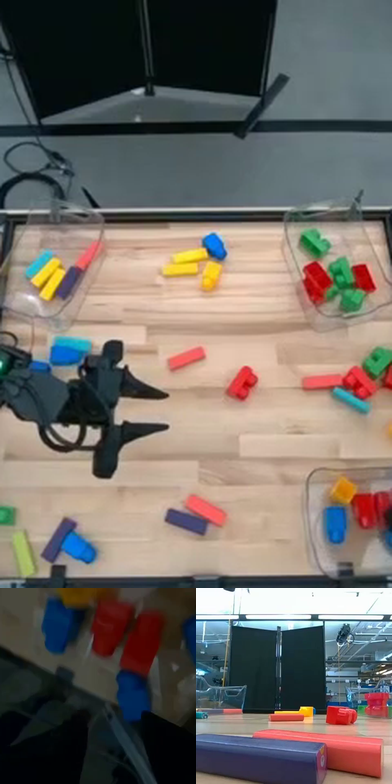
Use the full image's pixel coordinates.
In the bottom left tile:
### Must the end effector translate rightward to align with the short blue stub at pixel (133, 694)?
yes

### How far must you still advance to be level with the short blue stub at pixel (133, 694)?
8.9cm

